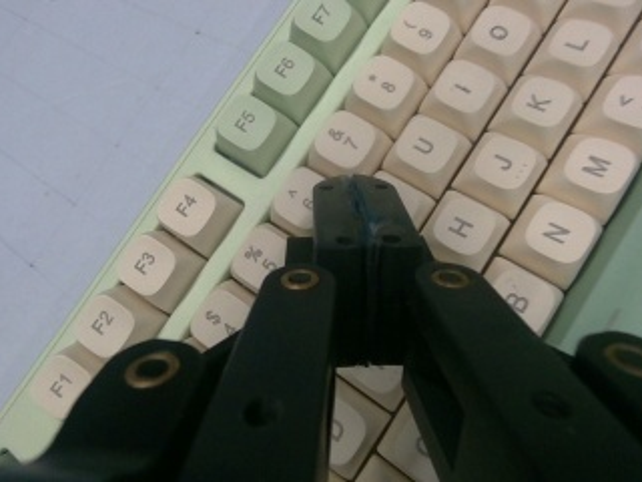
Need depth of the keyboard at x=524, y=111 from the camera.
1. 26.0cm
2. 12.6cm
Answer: 2.
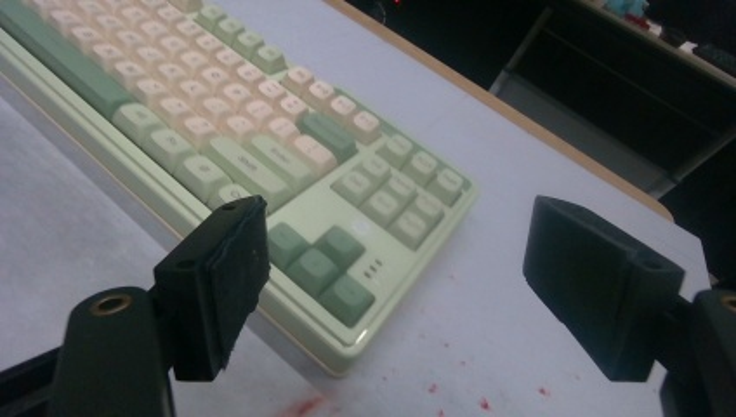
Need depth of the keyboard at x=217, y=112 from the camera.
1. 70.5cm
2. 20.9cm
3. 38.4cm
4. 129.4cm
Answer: 2.
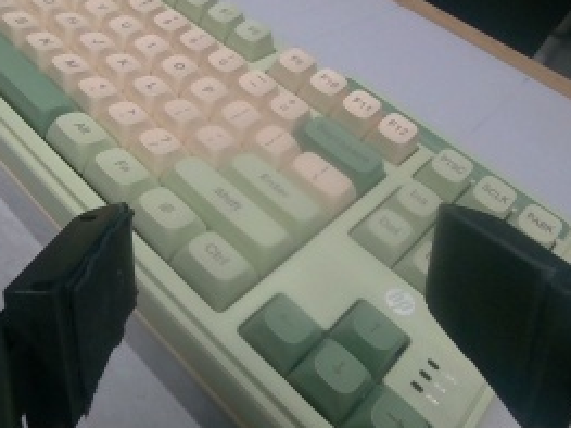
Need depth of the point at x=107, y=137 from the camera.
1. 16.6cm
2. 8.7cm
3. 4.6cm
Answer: 1.
